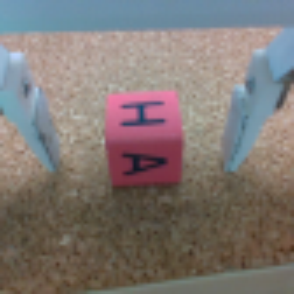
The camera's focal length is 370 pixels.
**Quick check: width of the pink cube?
1: 3.3 cm
2: 5.9 cm**
1

**Tell me how far into the scene the grainy cork desk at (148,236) sits, measured from the camera.
1: 16.9 cm
2: 9.6 cm**
1

